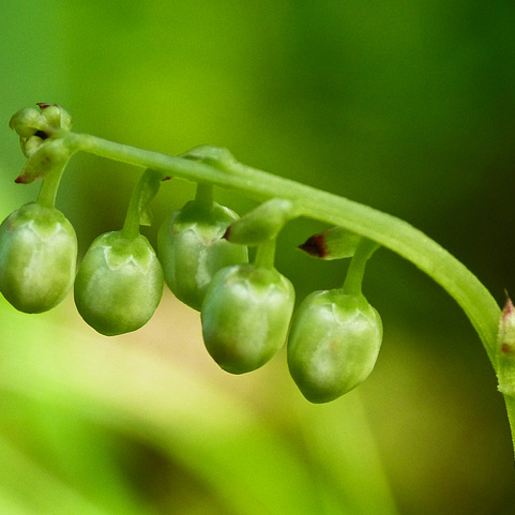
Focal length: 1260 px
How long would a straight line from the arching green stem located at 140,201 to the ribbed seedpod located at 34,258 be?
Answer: 7 millimeters
